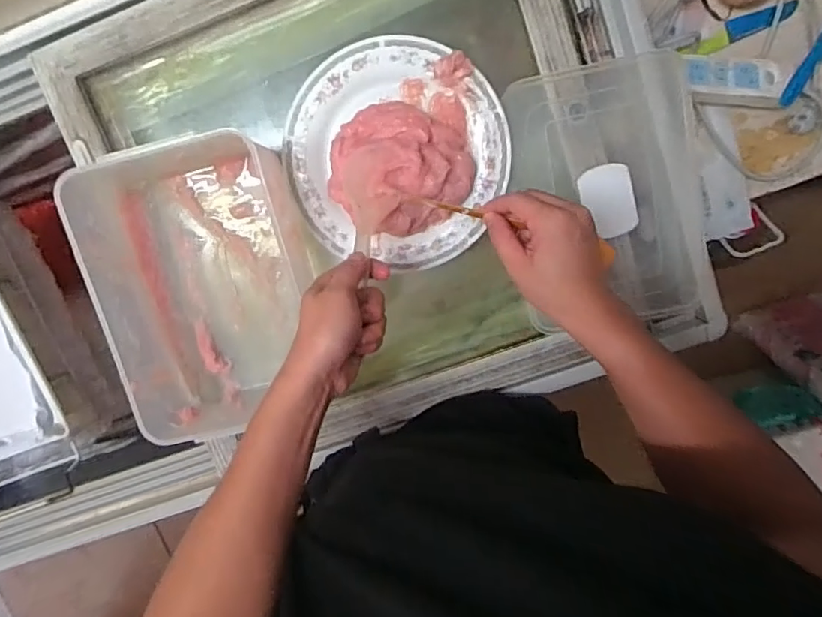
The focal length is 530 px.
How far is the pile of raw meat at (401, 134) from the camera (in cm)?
56.9
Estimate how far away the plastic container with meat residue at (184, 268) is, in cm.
59.9
